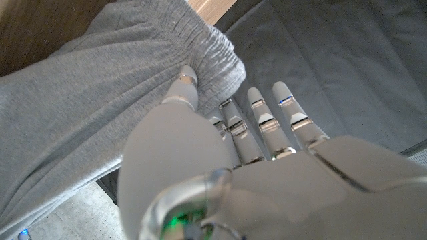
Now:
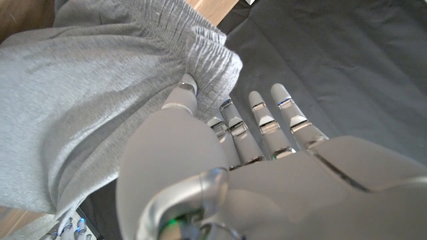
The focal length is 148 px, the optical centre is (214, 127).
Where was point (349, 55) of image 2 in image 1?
[359, 45]
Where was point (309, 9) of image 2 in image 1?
out of view
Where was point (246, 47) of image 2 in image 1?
[262, 29]
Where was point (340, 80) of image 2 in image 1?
[347, 69]
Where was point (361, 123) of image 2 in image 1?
[358, 111]
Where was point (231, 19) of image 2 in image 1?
[248, 0]
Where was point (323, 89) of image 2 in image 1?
[329, 77]
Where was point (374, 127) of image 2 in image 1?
[369, 114]
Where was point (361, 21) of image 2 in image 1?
[376, 10]
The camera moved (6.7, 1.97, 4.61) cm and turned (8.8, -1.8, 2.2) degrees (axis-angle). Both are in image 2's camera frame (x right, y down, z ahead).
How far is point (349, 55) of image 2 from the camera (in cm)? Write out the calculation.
In image 1: (359, 45)
Lens distortion: small, but non-square pixels can throw off triangulation
Depth by eye ≈ 50.3 cm
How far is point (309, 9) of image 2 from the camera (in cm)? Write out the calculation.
In image 1: out of view, so can't triangulate
Depth by eye ≈ 52.3 cm
